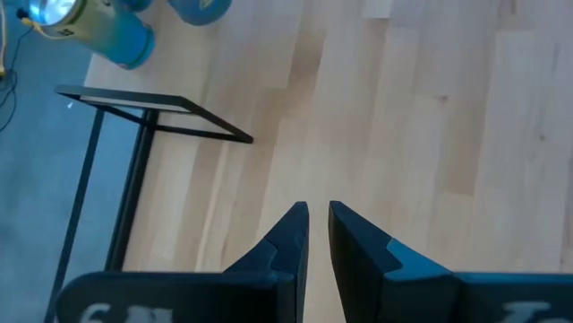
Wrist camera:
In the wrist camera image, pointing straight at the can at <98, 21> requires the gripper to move up.
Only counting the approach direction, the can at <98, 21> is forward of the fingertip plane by 0.24 meters.
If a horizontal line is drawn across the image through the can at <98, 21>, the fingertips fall below it.
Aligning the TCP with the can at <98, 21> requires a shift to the left.
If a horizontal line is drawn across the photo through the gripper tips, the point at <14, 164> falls above it.
